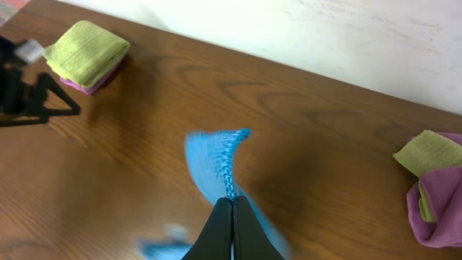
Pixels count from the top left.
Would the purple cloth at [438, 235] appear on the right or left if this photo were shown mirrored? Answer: left
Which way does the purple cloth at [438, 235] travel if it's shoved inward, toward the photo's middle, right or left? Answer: left
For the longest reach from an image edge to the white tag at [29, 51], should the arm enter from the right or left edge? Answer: right
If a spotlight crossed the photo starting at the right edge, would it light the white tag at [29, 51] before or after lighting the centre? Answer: after
